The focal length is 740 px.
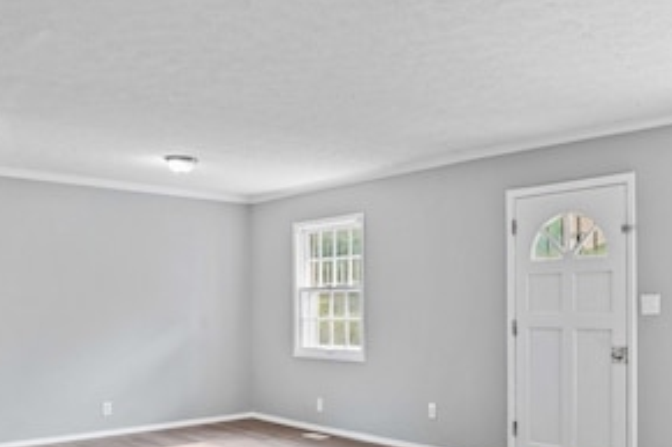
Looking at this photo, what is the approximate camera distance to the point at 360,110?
4829 millimetres

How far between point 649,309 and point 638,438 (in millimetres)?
870

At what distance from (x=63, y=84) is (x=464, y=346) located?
11.0 ft

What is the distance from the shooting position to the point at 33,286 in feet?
23.7

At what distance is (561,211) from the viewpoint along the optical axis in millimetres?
5206

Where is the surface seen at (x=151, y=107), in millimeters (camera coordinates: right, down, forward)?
(-1096, -695, 4973)

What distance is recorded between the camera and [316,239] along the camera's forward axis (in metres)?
7.81

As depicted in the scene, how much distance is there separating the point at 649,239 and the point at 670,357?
787 mm

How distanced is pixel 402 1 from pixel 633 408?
307cm

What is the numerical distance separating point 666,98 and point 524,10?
5.26 ft

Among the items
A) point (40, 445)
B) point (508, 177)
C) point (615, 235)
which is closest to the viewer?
point (615, 235)

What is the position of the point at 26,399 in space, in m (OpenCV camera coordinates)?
(-2.69, 1.59, 7.05)

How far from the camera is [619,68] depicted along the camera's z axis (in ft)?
12.4

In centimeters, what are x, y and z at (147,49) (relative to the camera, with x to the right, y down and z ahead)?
(-87, -82, 391)

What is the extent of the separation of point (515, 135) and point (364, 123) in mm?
1120

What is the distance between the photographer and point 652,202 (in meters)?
4.64

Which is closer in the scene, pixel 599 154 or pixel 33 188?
pixel 599 154

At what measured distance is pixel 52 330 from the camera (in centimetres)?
725

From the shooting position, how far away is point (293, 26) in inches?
138

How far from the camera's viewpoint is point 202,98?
4731mm

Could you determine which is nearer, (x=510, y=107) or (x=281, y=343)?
(x=510, y=107)

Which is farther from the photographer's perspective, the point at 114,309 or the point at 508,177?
the point at 114,309

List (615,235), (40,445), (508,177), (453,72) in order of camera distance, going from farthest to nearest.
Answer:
1. (40,445)
2. (508,177)
3. (615,235)
4. (453,72)
